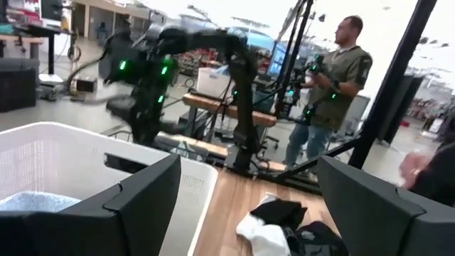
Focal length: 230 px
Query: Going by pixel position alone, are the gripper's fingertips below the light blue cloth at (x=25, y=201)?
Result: No
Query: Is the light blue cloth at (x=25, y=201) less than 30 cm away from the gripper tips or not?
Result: Yes
